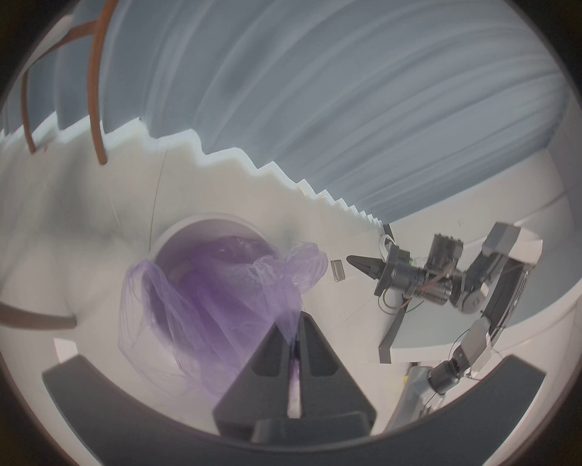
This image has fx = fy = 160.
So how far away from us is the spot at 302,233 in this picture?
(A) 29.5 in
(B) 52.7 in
(A) 29.5 in
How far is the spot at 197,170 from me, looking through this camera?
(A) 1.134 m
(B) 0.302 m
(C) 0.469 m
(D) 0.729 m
(C) 0.469 m
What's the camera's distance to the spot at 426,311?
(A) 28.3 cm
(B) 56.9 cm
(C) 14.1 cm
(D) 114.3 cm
(D) 114.3 cm
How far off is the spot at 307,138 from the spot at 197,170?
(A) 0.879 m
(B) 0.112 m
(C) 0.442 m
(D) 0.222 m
(C) 0.442 m
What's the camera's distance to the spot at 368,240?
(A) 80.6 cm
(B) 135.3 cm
(B) 135.3 cm
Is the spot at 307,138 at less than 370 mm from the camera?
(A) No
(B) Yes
(A) No
